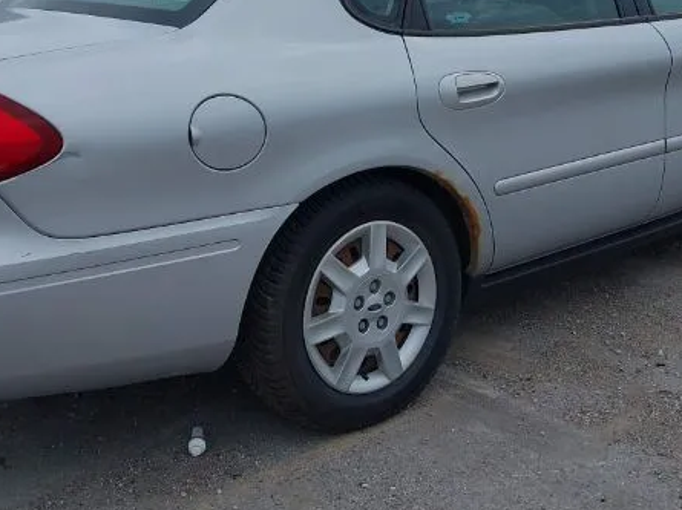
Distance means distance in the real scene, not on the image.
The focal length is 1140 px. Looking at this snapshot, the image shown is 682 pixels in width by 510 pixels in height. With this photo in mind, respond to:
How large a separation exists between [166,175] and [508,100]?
3.66 ft

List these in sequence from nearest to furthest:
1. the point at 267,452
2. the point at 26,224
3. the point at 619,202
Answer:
the point at 26,224
the point at 267,452
the point at 619,202

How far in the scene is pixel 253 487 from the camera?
2.90m

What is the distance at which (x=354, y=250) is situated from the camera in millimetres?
3037

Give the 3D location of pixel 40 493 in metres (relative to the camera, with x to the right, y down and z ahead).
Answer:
(-0.75, 0.60, 2.90)

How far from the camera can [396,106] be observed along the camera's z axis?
2.98 meters

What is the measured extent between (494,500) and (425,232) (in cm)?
75

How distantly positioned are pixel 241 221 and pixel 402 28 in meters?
0.76

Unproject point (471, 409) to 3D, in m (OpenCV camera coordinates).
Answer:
(0.37, 0.44, 3.28)

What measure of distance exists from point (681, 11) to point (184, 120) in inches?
80.4

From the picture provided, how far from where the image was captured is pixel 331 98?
2856mm

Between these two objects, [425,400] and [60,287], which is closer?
[60,287]

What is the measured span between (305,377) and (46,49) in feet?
3.42

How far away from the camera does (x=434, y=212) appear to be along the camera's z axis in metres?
3.16

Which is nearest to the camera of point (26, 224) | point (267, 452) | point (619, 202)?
point (26, 224)

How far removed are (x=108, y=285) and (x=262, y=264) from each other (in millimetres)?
426

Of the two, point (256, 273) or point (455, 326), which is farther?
point (455, 326)

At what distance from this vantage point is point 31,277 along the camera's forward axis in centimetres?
250

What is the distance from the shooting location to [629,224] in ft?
12.5

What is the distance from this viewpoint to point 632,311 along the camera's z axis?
13.0ft

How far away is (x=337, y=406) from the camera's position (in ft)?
10.0

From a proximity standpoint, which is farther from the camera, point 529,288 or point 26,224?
point 529,288

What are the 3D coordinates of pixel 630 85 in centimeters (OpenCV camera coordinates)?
(92, -54, 361)
